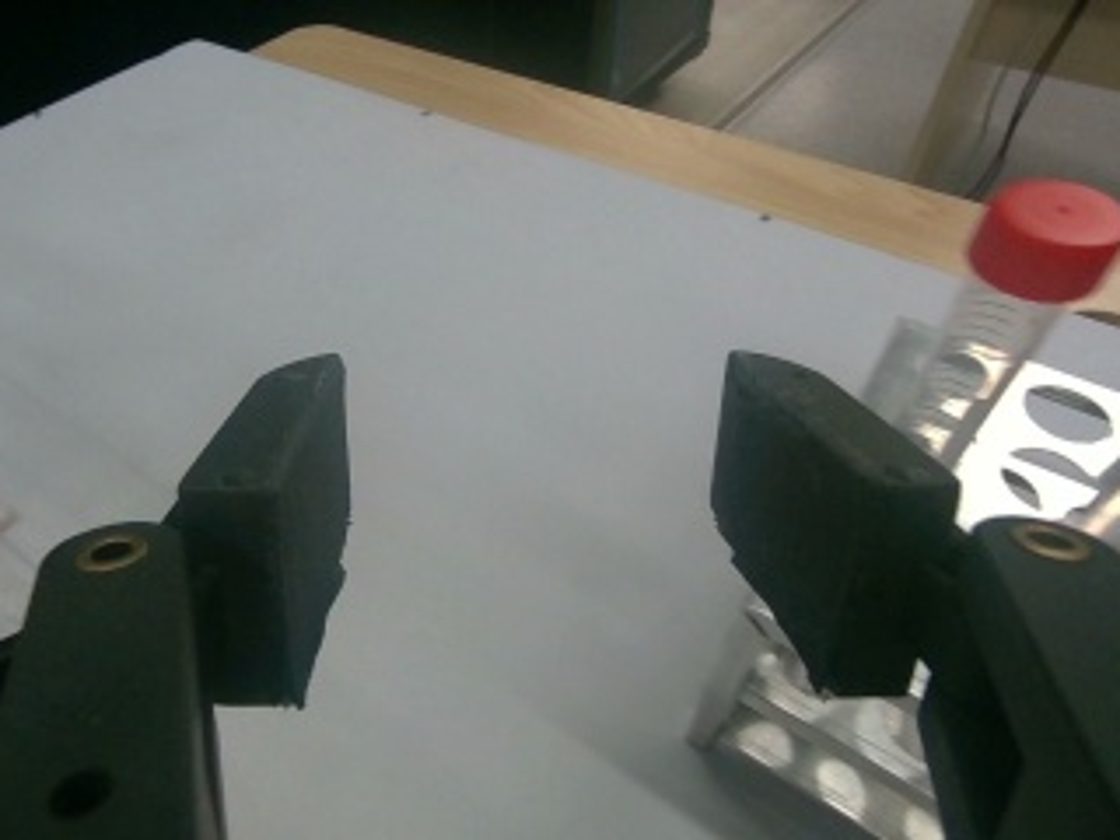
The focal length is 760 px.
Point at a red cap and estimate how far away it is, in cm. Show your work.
Position in the image: (1055, 232)
Endpoints: (1024, 296), (1077, 182)
Size in the image = sqrt((1077 - 1024)^2 + (296 - 182)^2) = 126 px
Real size ≈ 2.2 cm
Distance from the camera = focal length * real size / size in the image = 760 * 2.2 / 126 = 13.3 cm
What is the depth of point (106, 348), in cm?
31.0
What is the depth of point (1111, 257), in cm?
12.1
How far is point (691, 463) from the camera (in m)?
0.260
